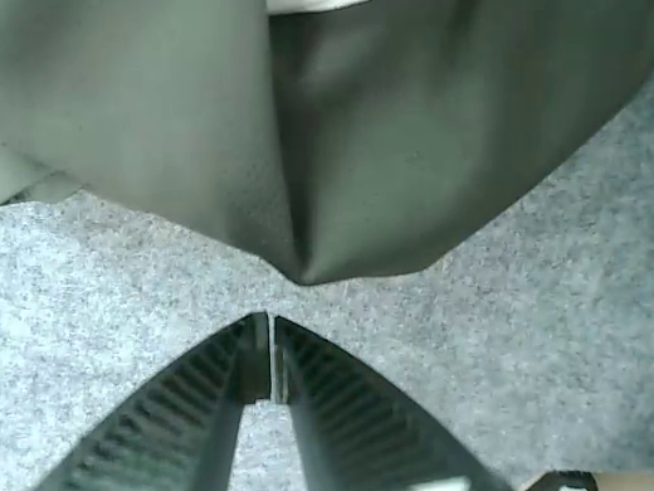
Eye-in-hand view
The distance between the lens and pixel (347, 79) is 12 cm.
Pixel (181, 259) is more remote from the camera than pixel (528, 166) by 8 cm.
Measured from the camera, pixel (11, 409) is 22 cm away.
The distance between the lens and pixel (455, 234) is 13 cm.
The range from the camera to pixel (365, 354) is 21 cm.
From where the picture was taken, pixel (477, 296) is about 20 cm away.
